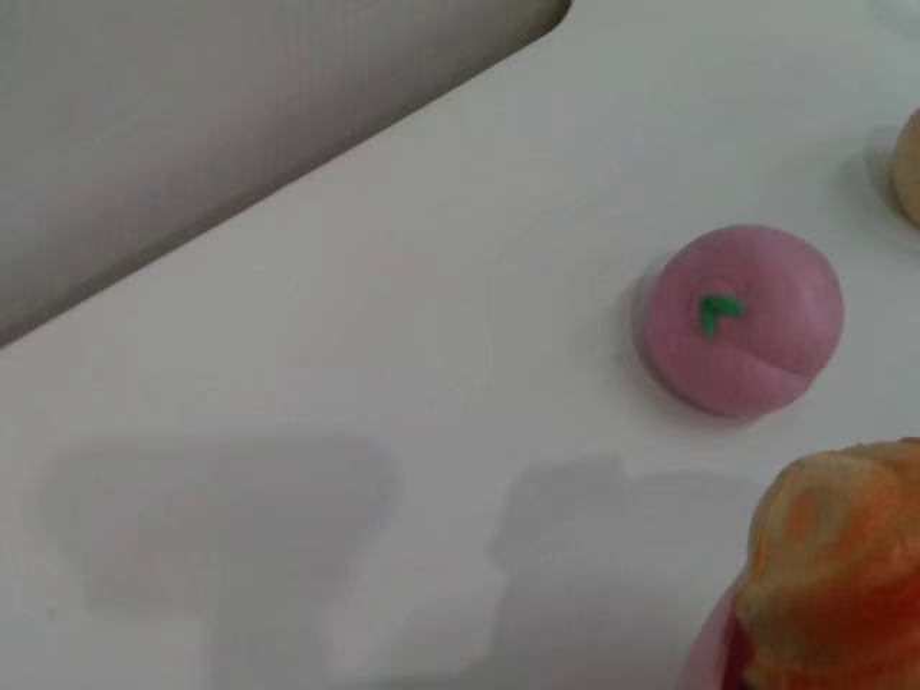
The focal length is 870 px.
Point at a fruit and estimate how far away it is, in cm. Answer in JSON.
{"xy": [742, 318], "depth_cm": 28.2}
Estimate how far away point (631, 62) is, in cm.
39.3
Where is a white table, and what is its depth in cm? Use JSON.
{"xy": [375, 361], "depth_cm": 30.4}
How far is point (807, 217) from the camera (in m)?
0.36
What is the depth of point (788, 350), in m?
0.28
